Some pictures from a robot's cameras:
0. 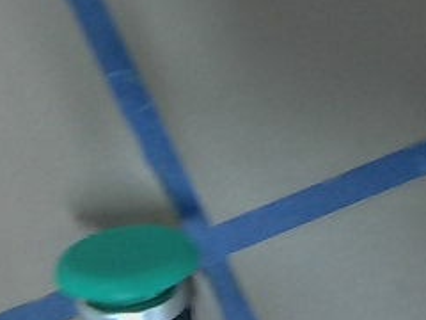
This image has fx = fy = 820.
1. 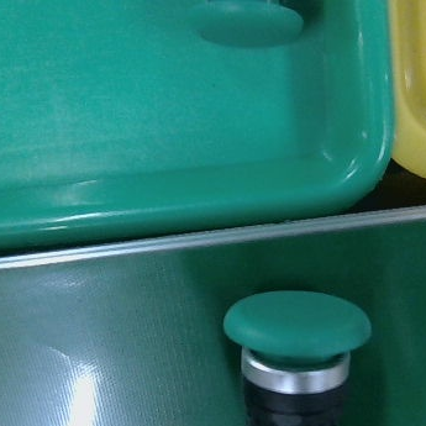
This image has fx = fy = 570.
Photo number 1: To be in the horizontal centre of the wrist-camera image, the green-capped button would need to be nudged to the left.
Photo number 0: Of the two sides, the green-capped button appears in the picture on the left.
